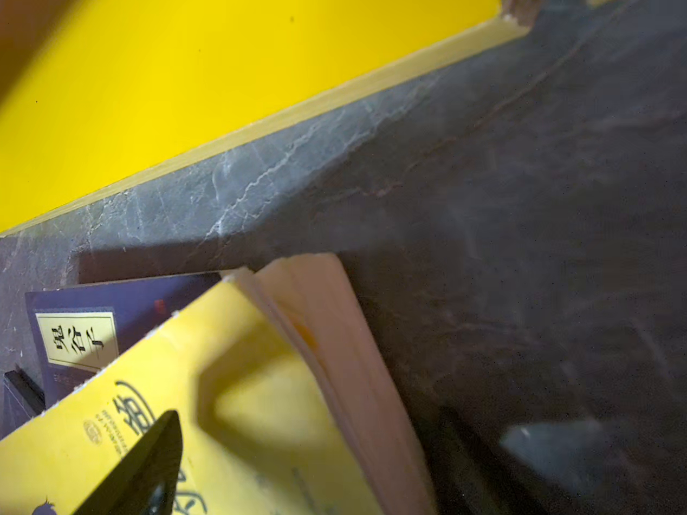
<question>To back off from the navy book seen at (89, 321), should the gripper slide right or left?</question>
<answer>Right.</answer>
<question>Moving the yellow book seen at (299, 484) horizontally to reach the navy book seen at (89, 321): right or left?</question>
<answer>Left.</answer>
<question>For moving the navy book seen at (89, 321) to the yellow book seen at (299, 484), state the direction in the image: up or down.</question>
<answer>Down.</answer>
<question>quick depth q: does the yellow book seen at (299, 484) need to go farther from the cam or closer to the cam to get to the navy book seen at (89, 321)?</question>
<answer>Farther.</answer>
